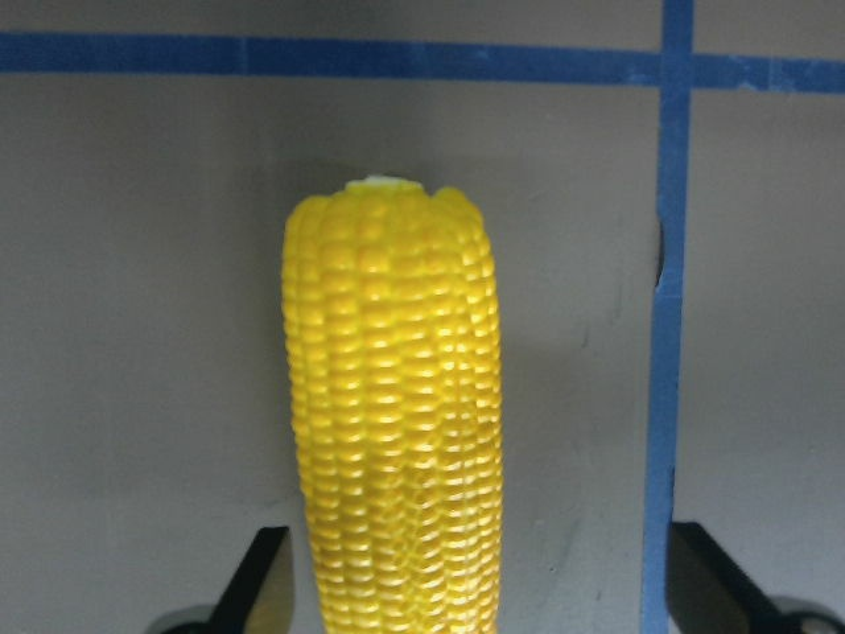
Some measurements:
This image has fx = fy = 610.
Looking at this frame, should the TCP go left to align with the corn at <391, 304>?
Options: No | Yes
Yes
